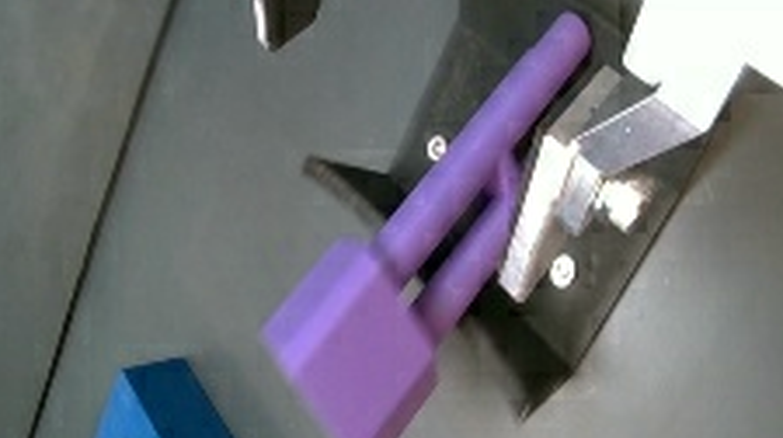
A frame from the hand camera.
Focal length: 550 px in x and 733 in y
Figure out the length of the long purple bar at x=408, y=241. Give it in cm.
10.7 centimeters

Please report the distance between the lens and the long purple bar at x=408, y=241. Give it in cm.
18.8 centimeters

